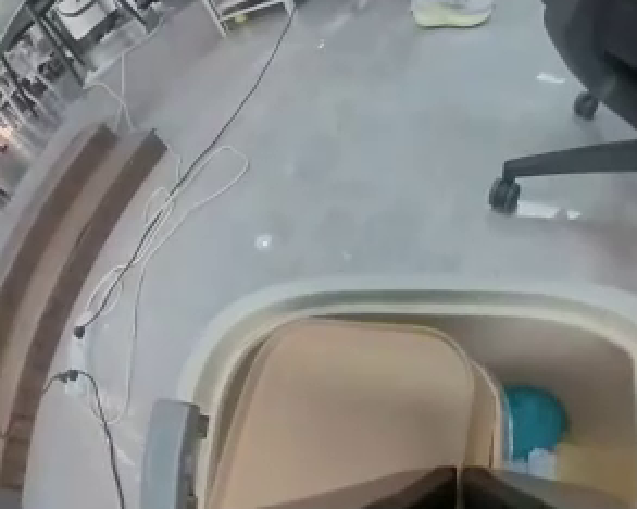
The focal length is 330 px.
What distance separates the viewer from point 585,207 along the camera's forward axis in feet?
1.604

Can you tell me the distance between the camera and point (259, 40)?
175.5cm

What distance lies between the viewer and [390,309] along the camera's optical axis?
0.512 ft

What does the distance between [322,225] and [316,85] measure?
650 mm

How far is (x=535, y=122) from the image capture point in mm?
660

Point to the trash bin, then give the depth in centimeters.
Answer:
(420,303), 15.0 centimeters

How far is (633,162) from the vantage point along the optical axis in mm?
374

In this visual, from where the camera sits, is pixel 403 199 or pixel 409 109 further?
pixel 409 109

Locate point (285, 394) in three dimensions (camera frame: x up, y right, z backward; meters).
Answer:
(-0.064, -0.018, -0.152)

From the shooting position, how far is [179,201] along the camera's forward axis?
3.674ft

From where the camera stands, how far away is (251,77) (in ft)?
4.789

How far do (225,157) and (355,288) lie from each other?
3.512ft

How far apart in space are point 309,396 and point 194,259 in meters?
0.837

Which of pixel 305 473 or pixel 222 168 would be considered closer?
pixel 305 473

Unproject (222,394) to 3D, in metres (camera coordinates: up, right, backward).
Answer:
(-0.074, -0.056, -0.182)

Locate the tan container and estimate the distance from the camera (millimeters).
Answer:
(346,410), 138 millimeters

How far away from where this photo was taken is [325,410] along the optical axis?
5.62 inches

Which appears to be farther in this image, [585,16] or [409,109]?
[409,109]

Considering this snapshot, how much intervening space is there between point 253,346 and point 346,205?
60.6cm
